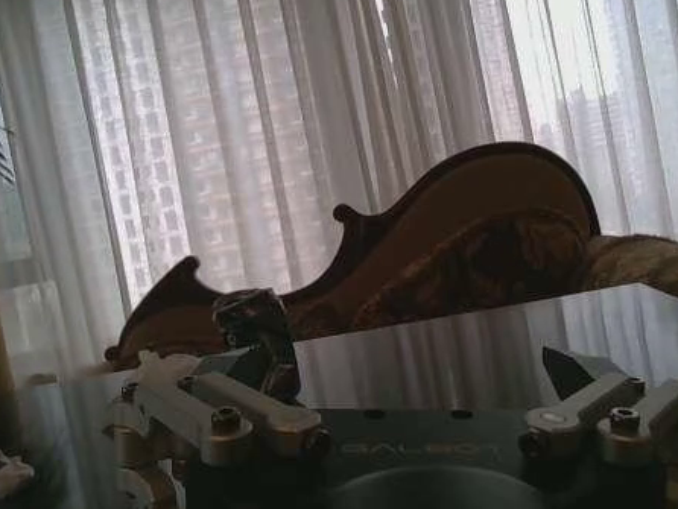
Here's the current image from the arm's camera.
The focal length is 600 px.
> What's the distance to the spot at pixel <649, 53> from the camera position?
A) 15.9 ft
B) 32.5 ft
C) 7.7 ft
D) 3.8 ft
C)
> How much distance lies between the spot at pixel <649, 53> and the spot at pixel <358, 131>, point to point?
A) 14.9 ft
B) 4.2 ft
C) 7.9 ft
B)
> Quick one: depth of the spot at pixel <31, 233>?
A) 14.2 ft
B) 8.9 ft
B)
